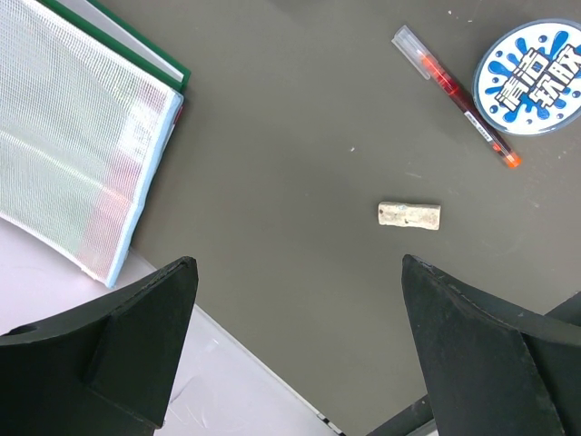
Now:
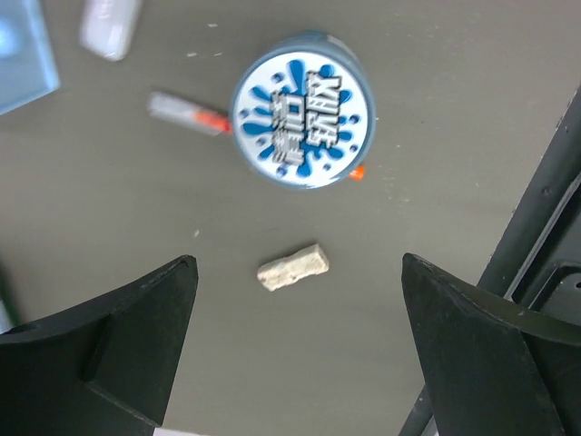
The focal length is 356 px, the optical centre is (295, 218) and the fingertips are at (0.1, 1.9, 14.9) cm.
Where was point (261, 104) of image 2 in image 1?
[517, 53]
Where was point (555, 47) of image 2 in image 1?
out of view
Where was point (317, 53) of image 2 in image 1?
out of view
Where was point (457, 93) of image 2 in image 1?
out of view
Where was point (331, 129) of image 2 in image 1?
[553, 94]
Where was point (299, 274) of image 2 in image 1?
[412, 221]
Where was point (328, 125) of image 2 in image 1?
[553, 90]
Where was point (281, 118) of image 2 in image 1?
[523, 69]
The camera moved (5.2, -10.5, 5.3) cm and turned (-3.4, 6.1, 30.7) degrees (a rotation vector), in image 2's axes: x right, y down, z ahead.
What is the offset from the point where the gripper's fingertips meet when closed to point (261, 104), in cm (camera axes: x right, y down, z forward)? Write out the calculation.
Match in image 1: (517, 53)
Lens distortion: small
Without the rotation = (517, 53) rotated by (3.4, -6.1, -30.7) degrees = (359, -46)
Shift in y = -46 - 104 = -150 px
Pixels from centre = -46 - 218 = -264 px
Depth = (focal length * move down - pixels from centre * move ahead) / shift = (356 * (-10.5) - (-264) * 5.3) / (-150) = (-3738 - (-1399.2)) / (-150) = -2338.8 / (-150) = 15.6 cm
Right of the camera = (x - centre x) * depth / focal length = (261 - 295) * 15.6 / 356 = -1.5 cm
Down from the camera = (y - centre y) * depth / focal length = (104 - 218) * 15.6 / 356 = -5.0 cm
Offset = (right, down, depth) - fingertips = (-1.5, -5.0, 15.6) - (0.1, 1.9, 14.9) = (-1.6, -6.9, 0.7) cm
Would the fingertips close on that exact spot? no
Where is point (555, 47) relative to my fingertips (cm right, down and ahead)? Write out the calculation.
Match in image 1: out of view, so can't triangulate
Depth by eye ~ 19.1 cm
Right of the camera ~ 14.2 cm
Down from the camera ~ -9.3 cm
Offset = (right, down, depth) - fingertips = (14.2, -9.3, 19.1) - (0.1, 1.9, 14.9) = (14.1, -11.2, 4.2) cm
Would the fingertips close on that exact spot? no
